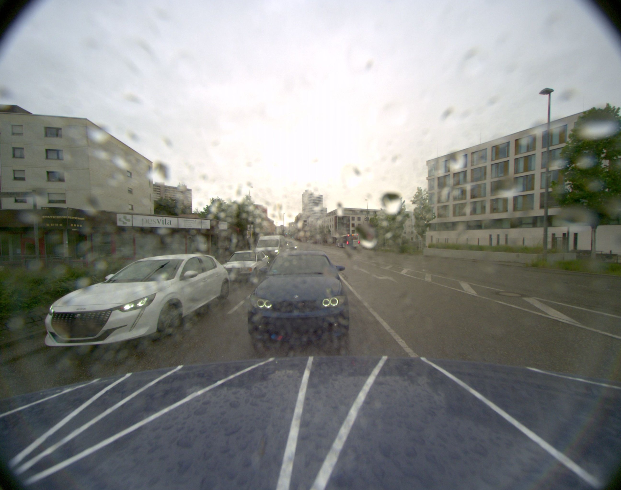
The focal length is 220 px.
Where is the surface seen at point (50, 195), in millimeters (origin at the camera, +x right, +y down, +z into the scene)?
(-32696, -6516, 27343)

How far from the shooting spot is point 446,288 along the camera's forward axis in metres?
7.72

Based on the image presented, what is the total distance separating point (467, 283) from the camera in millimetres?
8470

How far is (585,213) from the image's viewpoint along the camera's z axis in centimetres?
1094

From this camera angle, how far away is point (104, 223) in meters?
14.3

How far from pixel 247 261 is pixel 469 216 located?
48.2 m

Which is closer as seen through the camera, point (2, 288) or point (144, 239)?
point (2, 288)

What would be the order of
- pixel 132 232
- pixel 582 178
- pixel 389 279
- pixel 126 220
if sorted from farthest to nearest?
1. pixel 132 232
2. pixel 126 220
3. pixel 582 178
4. pixel 389 279

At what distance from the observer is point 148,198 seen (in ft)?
136

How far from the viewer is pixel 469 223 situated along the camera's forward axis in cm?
4454

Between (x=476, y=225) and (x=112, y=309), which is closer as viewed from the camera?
(x=112, y=309)

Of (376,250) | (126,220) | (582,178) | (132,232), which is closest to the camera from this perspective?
(582,178)

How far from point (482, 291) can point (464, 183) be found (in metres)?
47.9

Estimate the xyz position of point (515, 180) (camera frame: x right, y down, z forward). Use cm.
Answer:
(3579, -1166, 3827)

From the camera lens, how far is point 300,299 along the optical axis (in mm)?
3498

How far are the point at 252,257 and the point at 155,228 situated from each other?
10.4 meters

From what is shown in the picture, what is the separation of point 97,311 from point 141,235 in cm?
1710

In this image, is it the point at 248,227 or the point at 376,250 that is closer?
the point at 376,250

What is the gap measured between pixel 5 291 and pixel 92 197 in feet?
111

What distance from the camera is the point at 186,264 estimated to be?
5.09 m

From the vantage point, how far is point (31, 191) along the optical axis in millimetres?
26878

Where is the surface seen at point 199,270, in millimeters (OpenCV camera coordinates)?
(-2795, 565, 5455)

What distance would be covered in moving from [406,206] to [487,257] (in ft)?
47.7
